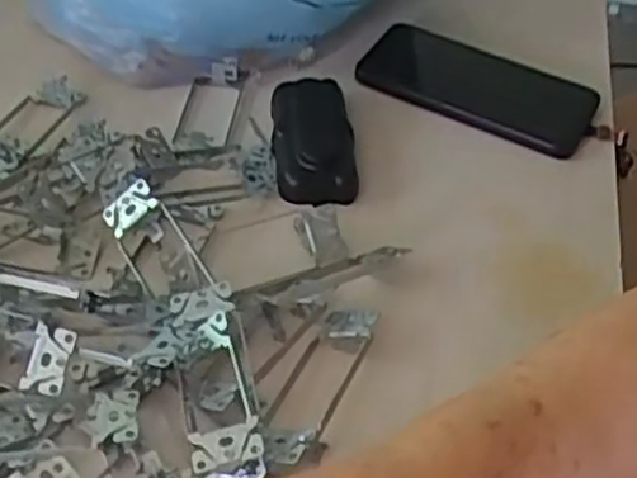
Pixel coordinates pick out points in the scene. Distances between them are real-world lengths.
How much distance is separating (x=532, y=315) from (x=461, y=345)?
5.0 centimetres

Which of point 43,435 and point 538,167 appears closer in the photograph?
point 43,435

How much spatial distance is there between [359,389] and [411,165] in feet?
0.578

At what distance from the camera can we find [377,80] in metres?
0.607

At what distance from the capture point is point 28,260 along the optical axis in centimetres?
49.1

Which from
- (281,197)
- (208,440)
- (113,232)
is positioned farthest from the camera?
(281,197)

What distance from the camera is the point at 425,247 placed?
0.493 m

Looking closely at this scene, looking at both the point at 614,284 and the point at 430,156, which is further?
the point at 430,156

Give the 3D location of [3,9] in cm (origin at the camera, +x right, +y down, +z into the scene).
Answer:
(-23.5, -17.1, 62.6)

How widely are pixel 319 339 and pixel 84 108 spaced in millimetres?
251

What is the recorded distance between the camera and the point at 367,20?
621mm

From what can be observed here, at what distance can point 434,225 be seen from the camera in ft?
1.665

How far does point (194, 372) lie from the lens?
0.426 metres

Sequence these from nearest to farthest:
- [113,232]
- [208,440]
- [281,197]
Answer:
[208,440] < [113,232] < [281,197]

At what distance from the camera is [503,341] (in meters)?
0.471

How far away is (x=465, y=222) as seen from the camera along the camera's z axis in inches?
20.14

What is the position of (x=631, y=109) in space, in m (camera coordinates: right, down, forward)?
(0.425, -0.176, 1.144)

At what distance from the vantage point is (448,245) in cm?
49.8

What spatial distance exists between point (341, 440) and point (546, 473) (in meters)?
0.117

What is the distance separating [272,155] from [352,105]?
0.076 meters

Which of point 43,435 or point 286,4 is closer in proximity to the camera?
point 43,435

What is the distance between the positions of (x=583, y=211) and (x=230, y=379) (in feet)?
0.866

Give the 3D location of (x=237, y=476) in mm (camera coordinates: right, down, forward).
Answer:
(-37, 109, 379)
